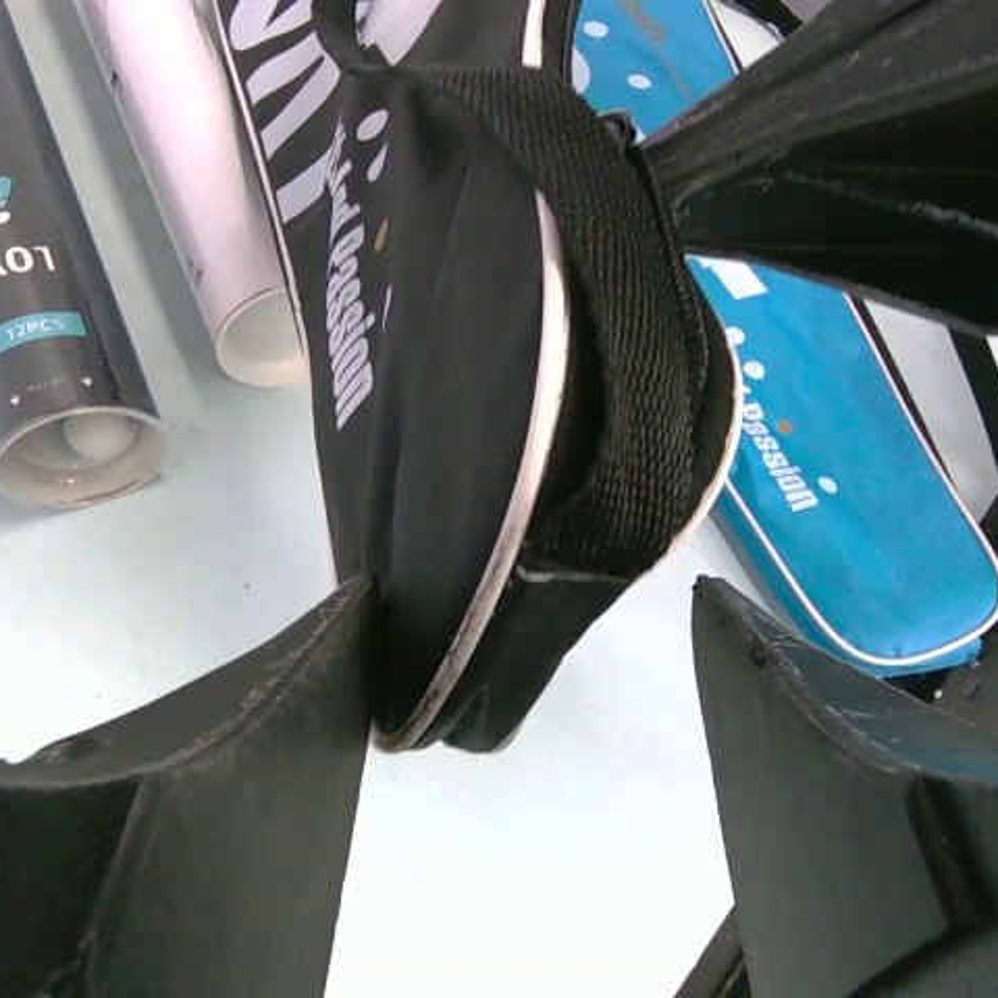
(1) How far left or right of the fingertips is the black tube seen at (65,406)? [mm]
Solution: left by 185 mm
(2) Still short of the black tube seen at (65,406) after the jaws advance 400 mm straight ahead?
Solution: no
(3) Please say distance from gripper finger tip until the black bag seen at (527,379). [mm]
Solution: 57 mm
